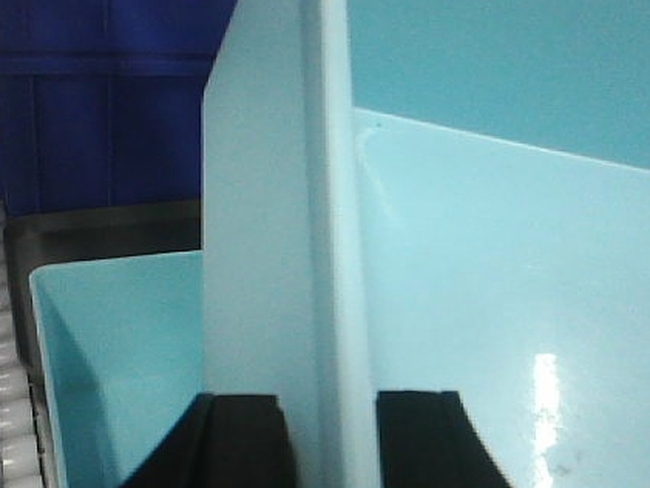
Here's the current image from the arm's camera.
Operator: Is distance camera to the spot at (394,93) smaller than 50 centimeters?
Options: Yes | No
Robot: Yes
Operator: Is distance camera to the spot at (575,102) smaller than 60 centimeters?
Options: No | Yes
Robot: Yes
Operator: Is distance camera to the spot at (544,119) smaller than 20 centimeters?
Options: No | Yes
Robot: No
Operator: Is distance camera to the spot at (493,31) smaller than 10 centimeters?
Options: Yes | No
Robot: No
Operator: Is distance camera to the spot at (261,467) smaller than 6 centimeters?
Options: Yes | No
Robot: No
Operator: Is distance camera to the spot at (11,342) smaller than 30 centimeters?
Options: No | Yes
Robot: No
